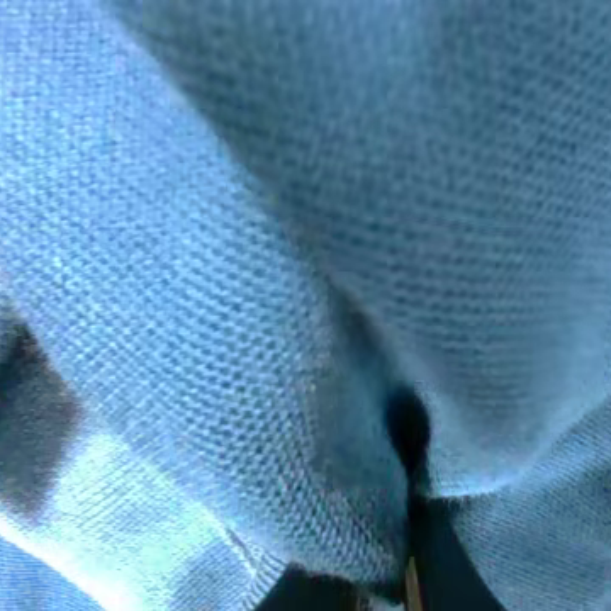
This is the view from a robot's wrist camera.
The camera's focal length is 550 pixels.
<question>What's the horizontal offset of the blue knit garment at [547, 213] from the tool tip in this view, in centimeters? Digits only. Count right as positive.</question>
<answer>2.1</answer>
